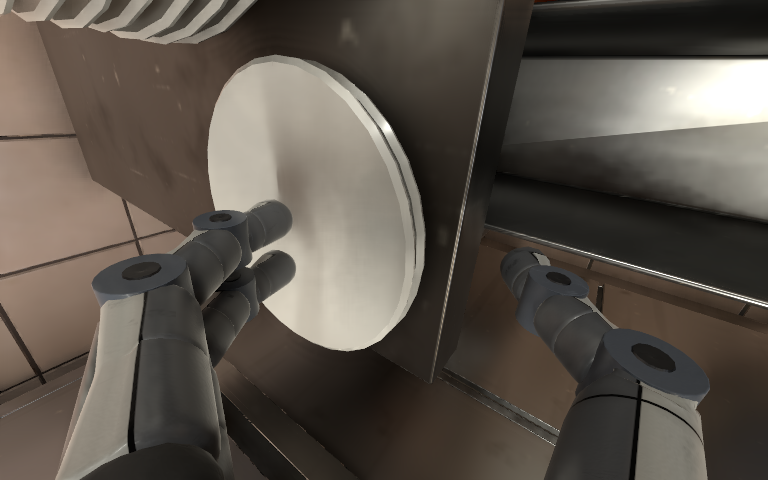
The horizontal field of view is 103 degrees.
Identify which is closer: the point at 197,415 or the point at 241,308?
the point at 197,415

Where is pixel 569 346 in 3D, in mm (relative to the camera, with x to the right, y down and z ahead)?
(51, 29, 84)

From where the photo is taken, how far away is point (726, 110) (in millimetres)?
207

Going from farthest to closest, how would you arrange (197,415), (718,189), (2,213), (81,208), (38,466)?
(81,208)
(2,213)
(38,466)
(718,189)
(197,415)

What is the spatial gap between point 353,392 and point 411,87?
0.461 metres

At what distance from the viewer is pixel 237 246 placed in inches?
3.79

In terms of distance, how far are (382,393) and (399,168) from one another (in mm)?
444

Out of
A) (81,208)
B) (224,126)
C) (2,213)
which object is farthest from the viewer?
(81,208)

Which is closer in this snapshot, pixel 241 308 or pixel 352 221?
pixel 241 308

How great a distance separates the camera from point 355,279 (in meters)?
0.143

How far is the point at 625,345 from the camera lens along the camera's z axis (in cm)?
7.4

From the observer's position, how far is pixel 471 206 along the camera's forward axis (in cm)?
12.5

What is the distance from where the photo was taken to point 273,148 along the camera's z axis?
15.0 cm

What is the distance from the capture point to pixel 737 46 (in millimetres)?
174

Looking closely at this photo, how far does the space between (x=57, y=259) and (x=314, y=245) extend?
51.3 cm

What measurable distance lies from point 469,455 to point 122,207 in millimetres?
622

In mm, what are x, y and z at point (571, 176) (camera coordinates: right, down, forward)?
(166, -56, 271)

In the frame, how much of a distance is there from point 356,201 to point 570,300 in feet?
0.273

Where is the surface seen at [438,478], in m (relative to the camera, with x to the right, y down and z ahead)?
(0.066, 0.289, 0.371)

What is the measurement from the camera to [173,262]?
0.243 feet

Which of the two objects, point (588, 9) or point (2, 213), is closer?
point (588, 9)

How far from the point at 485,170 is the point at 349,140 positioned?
0.186 ft

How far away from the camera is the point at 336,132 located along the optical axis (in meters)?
0.118
